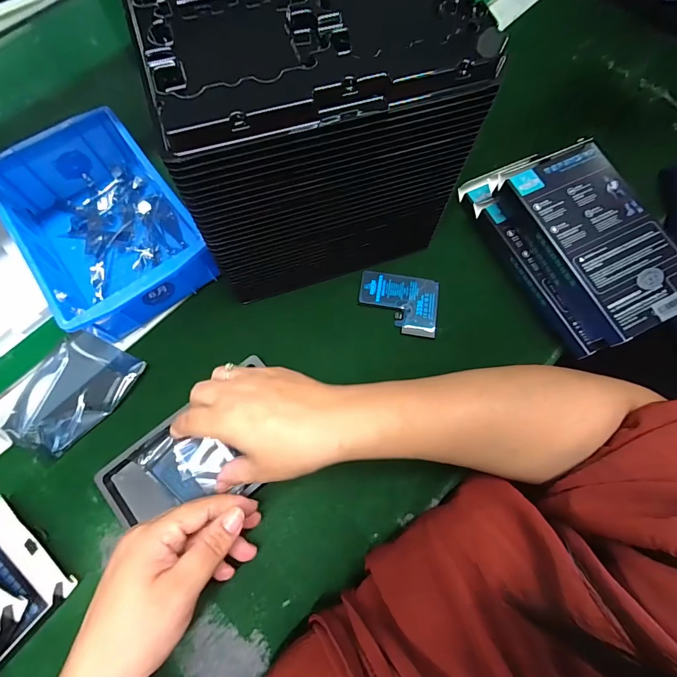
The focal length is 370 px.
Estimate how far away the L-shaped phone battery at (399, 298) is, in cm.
36.1
